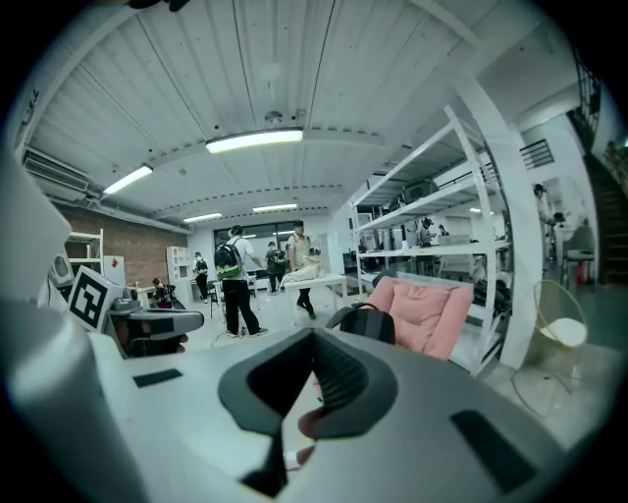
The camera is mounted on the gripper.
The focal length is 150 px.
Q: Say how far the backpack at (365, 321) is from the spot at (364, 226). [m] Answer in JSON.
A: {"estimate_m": 1.71}
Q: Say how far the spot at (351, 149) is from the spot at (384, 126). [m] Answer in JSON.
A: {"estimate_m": 0.72}
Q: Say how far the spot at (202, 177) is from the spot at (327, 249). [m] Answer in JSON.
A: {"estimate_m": 4.32}
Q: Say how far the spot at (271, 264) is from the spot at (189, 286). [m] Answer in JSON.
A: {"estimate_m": 3.16}
